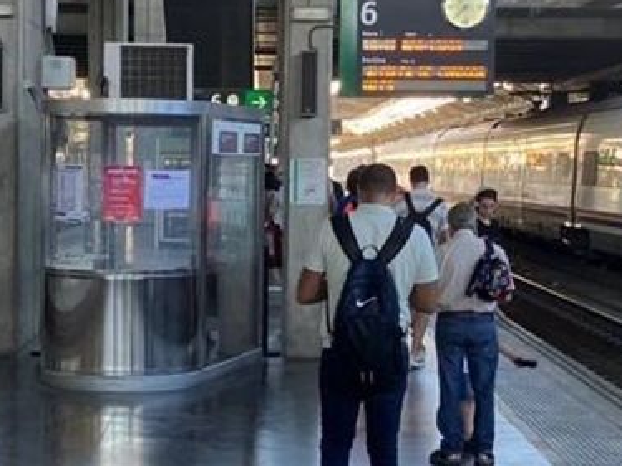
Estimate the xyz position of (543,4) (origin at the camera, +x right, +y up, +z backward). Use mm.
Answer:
(5065, 4995, -38059)

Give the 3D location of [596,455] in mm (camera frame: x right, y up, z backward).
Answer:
(1804, -1410, -10897)

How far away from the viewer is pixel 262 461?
10.2m

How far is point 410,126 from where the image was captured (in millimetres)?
71272

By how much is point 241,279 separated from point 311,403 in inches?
80.4

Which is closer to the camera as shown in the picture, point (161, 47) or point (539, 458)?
point (539, 458)

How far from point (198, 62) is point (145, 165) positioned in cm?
1411

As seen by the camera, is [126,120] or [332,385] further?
[126,120]

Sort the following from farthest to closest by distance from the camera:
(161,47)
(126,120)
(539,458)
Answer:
(161,47) → (126,120) → (539,458)

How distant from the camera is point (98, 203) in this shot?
1313 centimetres

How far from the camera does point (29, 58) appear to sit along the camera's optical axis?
50.6 feet

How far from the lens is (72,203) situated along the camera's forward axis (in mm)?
13167

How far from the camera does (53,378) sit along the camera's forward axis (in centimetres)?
1331

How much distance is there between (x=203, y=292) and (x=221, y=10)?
13471 mm

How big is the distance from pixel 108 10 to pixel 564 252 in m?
17.7

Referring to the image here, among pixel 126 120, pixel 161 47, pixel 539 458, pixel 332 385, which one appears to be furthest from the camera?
pixel 161 47

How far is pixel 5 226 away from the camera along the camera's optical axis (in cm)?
1511

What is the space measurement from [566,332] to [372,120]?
58713 mm

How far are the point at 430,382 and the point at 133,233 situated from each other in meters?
2.91

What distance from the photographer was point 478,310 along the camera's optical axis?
33.8 feet

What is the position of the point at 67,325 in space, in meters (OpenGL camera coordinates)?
(-1.90, -0.72, -13.27)

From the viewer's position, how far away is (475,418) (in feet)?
33.4

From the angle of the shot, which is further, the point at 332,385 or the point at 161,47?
the point at 161,47
